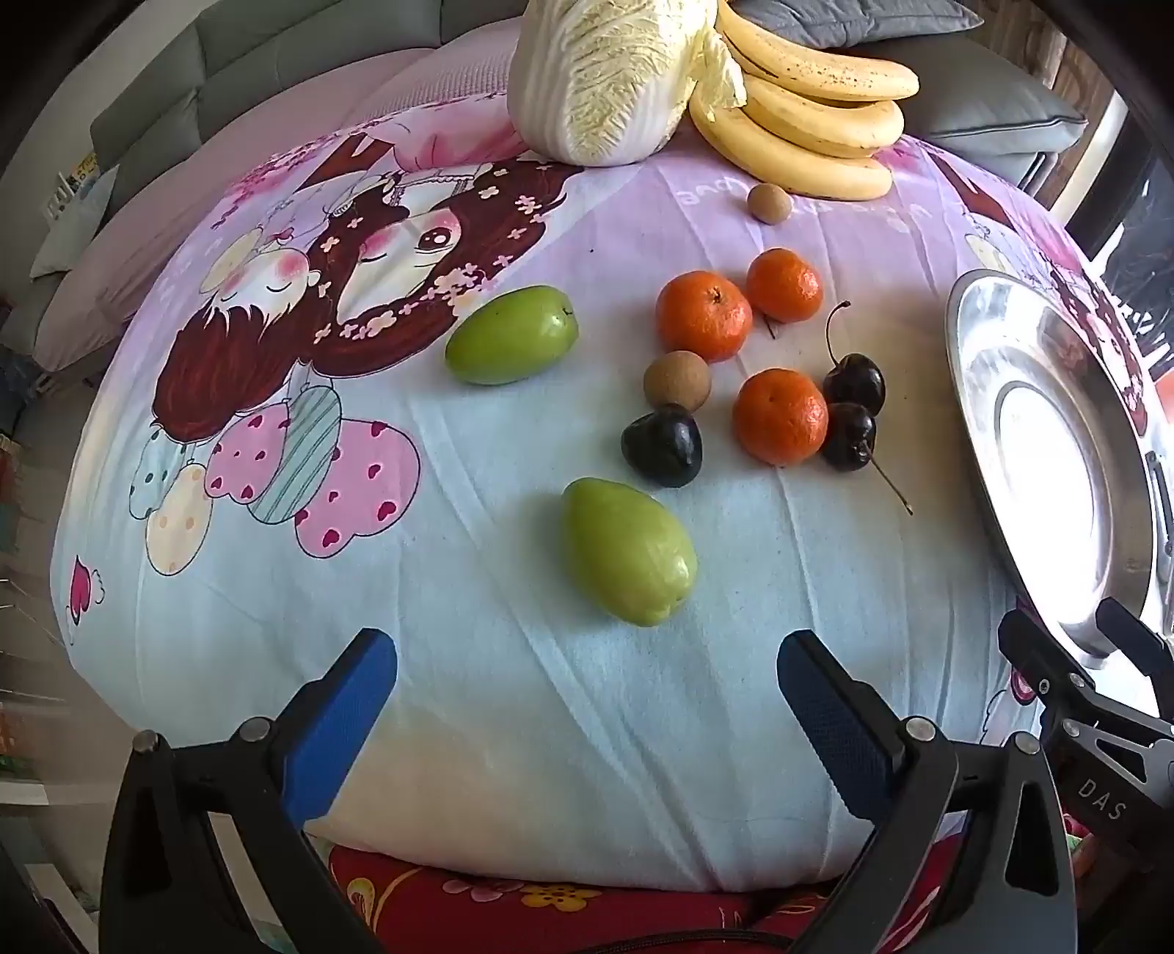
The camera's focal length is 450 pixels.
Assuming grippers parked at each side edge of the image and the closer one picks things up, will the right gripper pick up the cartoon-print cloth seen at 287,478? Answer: no
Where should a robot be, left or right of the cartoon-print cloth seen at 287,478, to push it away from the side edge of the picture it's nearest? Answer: left
